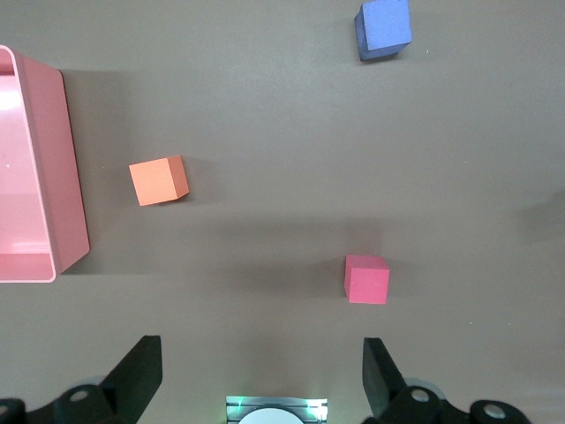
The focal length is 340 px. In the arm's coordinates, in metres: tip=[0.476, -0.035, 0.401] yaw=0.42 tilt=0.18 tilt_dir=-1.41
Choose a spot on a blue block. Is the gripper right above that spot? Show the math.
Blue block: pixel (383, 30)
Going straight down, the gripper lands at: (289, 189)
Error right in the image ≈ 0.129 m
Error up in the image ≈ 0.221 m
Image right, in the arm's axes = (cos(yaw), sin(yaw)) = (cos(0.42), sin(0.42)) = (0.913, 0.408)
Image up, in the arm's axes = (-sin(yaw), cos(yaw)) = (-0.408, 0.913)
Move = error right · image right + error up · image up = 0.129 · (0.913, 0.408) + 0.221 · (-0.408, 0.913) = (0.028, 0.254) m
Goal = tip + move = (0.476, -0.035) + (0.028, 0.254) = (0.504, 0.219) m
Length of the move = √(0.028² + 0.254²) = 0.256 m
Lined up (within 0.02 m)? 0.256 ≥ 0.02, so no
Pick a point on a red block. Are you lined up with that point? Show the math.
Red block: pixel (367, 273)
Going straight down, the gripper lands at: (289, 189)
Error right in the image ≈ 0.120 m
Error up in the image ≈ -0.121 m
Image right, in the arm's axes = (cos(yaw), sin(yaw)) = (cos(0.42), sin(0.42)) = (0.913, 0.408)
Image up, in the arm's axes = (-sin(yaw), cos(yaw)) = (-0.408, 0.913)
Move = error right · image right + error up · image up = 0.120 · (0.913, 0.408) + (-0.121) · (-0.408, 0.913) = (0.159, -0.062) m
Goal = tip + move = (0.476, -0.035) + (0.159, -0.062) = (0.635, -0.097) m
Length of the move = √(0.159² + (-0.062)²) = 0.171 m
Lined up (within 0.02 m)? 0.171 ≥ 0.02, so no
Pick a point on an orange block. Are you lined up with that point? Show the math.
Orange block: pixel (160, 178)
Going straight down, the gripper lands at: (289, 189)
Error right in the image ≈ -0.188 m
Error up in the image ≈ 0.031 m
Image right, in the arm's axes = (cos(yaw), sin(yaw)) = (cos(0.42), sin(0.42)) = (0.913, 0.408)
Image up, in the arm's axes = (-sin(yaw), cos(yaw)) = (-0.408, 0.913)
Move = error right · image right + error up · image up = -0.188 · (0.913, 0.408) + 0.031 · (-0.408, 0.913) = (-0.184, -0.048) m
Goal = tip + move = (0.476, -0.035) + (-0.184, -0.048) = (0.292, -0.083) m
Length of the move = √((-0.184)² + (-0.048)²) = 0.190 m
Lined up (within 0.02 m)? 0.190 ≥ 0.02, so no
